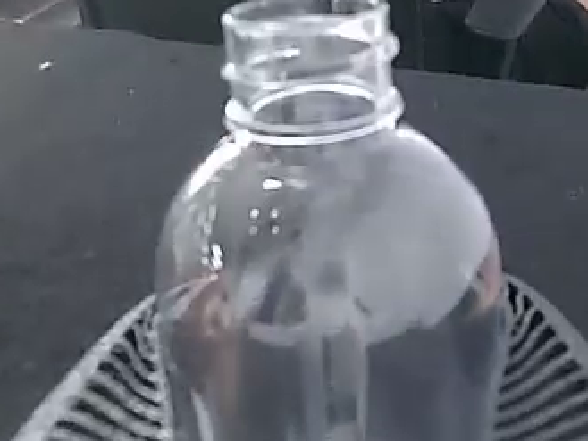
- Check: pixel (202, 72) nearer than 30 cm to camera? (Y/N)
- N
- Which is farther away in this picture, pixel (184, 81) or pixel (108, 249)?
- pixel (184, 81)
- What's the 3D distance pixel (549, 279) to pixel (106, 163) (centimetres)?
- 21.3 cm
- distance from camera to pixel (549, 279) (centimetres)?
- 30.3 cm
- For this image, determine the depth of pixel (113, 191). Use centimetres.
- 37.7 cm
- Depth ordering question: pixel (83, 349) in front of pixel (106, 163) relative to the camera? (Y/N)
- Y
